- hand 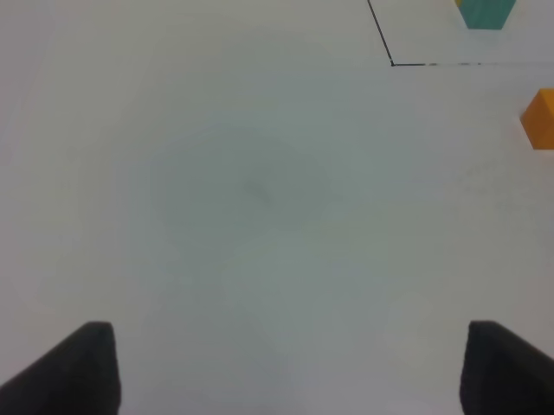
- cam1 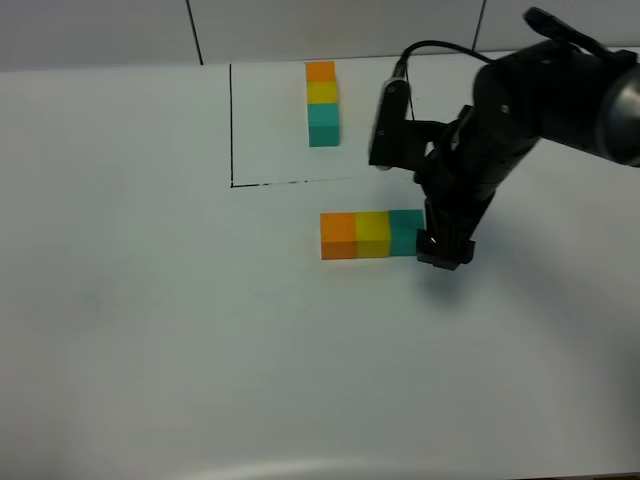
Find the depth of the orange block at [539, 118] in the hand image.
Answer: 19 inches
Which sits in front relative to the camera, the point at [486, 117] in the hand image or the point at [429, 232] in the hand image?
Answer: the point at [429, 232] in the hand image
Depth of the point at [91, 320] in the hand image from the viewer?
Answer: 14 inches
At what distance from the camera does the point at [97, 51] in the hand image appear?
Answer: 20 inches
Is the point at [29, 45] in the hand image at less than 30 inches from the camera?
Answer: yes
